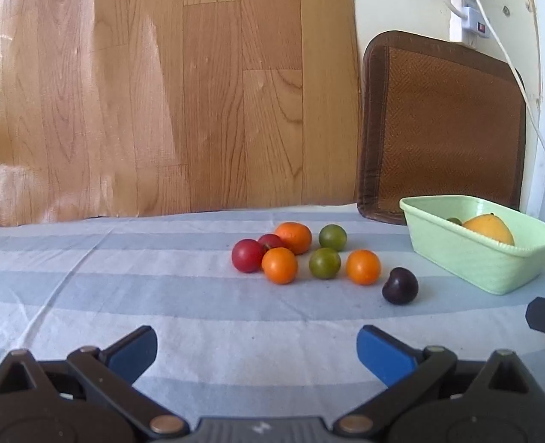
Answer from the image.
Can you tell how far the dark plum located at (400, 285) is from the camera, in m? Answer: The depth is 0.226 m.
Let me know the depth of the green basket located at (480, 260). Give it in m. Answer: Approximately 0.241 m.
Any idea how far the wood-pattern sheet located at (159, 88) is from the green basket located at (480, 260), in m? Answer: ~0.476 m
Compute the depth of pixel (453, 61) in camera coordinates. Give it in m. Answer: Depth: 0.427 m.
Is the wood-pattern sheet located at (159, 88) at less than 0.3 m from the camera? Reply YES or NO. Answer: NO
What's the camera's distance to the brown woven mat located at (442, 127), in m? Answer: 0.474 m, roughly.
